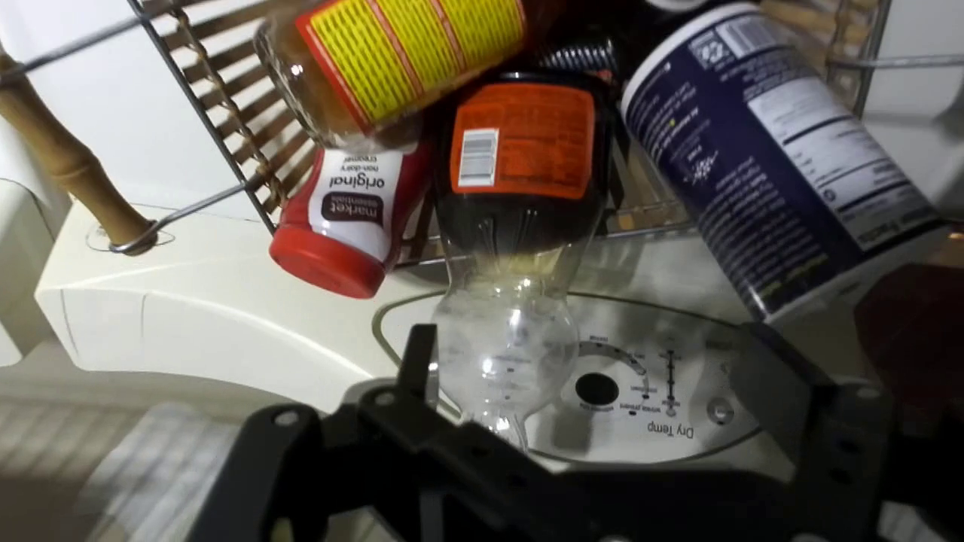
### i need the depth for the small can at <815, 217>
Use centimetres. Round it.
23 cm

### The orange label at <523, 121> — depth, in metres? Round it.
0.29 m

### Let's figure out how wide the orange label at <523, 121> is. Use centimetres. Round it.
7 cm

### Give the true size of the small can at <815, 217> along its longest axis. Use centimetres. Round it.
14 cm

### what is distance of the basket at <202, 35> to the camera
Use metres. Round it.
0.28 m

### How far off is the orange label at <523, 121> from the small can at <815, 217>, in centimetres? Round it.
14 cm

